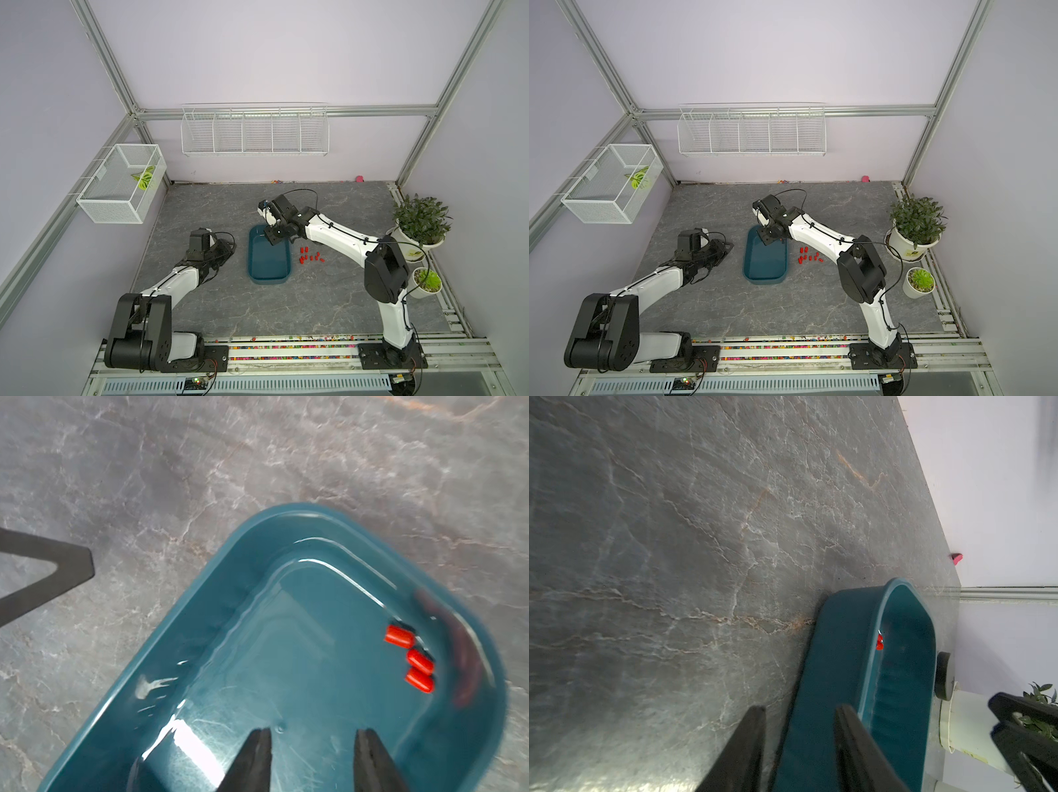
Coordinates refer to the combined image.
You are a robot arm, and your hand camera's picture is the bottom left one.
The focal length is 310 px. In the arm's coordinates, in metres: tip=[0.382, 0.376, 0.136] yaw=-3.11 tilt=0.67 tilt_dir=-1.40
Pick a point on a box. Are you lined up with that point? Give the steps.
Box: pixel (196, 636)
Spot straight below the gripper: (329, 689)
Offset right in the image ≈ -0.083 m
Offset up in the image ≈ 0.033 m
Image right, in the arm's axes = (cos(yaw), sin(yaw)) = (cos(-3.11), sin(-3.11)) = (-1.000, -0.032)
Image up, in the arm's axes = (-sin(yaw), cos(yaw)) = (0.032, -1.000)
Move = offset right · image right + offset up · image up = -0.083 · (-1.000, -0.032) + 0.033 · (0.032, -1.000) = (0.084, -0.030) m
New position = tip + move = (0.382, 0.376) + (0.084, -0.030) = (0.466, 0.346) m
Length of the move = √(0.084² + (-0.030)²) = 0.089 m
Lined up (within 0.02 m)? 0.089 ≥ 0.02, so no
